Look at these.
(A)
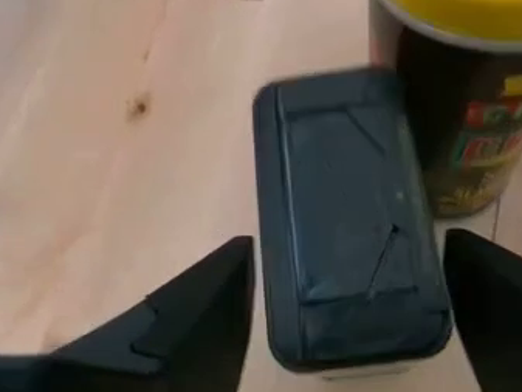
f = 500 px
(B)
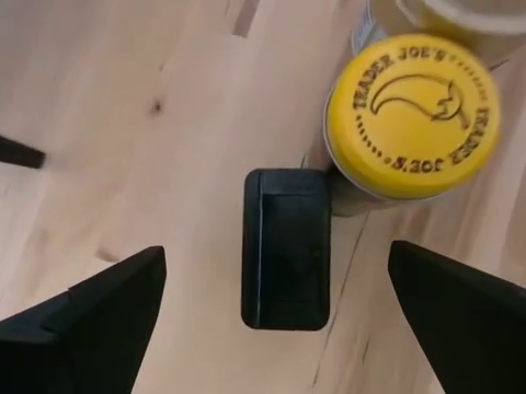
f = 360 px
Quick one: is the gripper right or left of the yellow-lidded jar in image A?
Left

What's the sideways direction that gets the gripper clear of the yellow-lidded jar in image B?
Left

